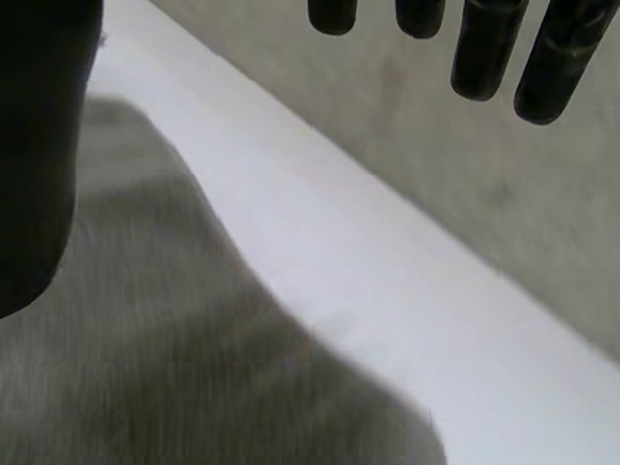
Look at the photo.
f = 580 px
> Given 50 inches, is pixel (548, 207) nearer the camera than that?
Yep.
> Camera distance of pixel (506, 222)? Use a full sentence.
Pixel (506, 222) appears at a camera distance of 25.4 inches.
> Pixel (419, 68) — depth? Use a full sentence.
The estimated depth of pixel (419, 68) from the camera is 26.3 inches.
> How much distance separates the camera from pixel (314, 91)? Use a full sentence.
The distance between the lens and pixel (314, 91) is 29.0 inches.
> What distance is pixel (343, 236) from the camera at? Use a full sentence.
The camera sees pixel (343, 236) at a depth of 20.5 inches.
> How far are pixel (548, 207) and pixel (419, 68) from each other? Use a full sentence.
The actual distance between pixel (548, 207) and pixel (419, 68) is close to 8.4 inches.
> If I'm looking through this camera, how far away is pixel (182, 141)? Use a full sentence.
Pixel (182, 141) appears at a camera distance of 20.2 inches.
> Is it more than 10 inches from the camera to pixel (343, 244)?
Yep.
